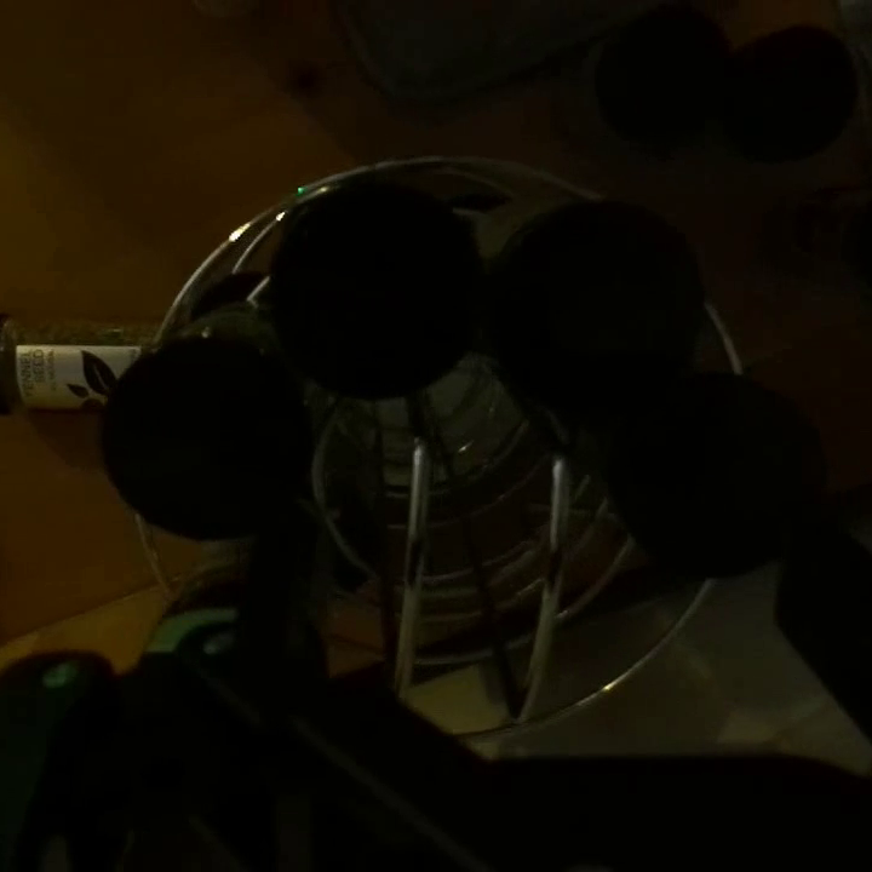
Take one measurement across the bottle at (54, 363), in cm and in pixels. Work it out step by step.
Actual size ≈ 3.9 cm
Opposite edges: (51, 409), (57, 320)
Size in pixels = √((57 − 51)² + (409 − 320)²) = 89 px
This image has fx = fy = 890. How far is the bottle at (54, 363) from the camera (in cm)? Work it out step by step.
Distance from the camera = focal length × actual size ÷ size in pixels = 890 × 3.9 ÷ 89 = 39.0 cm
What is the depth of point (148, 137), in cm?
39.2
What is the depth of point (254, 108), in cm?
39.0
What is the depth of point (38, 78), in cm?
38.3
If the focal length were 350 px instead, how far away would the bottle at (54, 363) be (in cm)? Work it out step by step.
Distance from the camera = focal length × actual size ÷ size in pixels = 350 × 3.9 ÷ 89 = 15.3 cm
